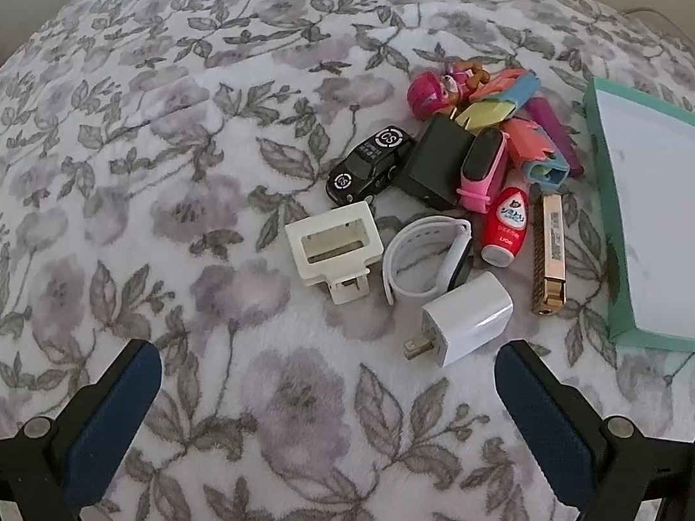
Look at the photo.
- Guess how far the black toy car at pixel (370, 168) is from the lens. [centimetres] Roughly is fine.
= 26
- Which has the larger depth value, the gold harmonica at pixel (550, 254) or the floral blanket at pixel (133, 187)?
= floral blanket
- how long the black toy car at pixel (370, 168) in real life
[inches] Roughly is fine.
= 3
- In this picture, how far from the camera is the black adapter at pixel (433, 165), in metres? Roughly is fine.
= 0.24
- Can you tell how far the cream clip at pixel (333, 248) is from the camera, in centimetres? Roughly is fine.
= 24
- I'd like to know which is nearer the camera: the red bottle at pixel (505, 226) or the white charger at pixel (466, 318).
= white charger
